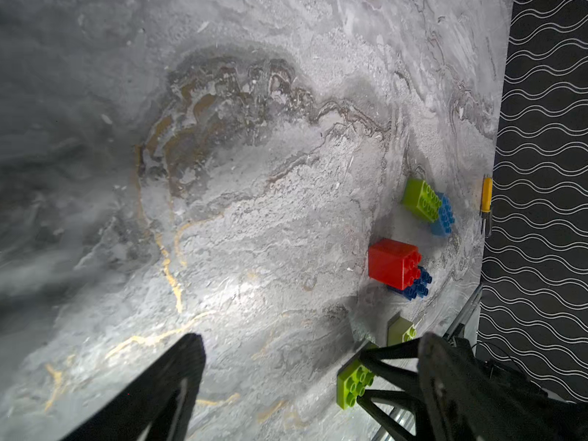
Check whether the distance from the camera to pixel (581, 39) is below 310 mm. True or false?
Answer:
False.
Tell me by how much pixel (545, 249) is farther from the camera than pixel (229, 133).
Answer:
~432 mm.
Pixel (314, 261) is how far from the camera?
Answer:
~199 mm.
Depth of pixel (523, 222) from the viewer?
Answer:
~595 mm.
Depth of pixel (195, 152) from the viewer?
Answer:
~128 mm.
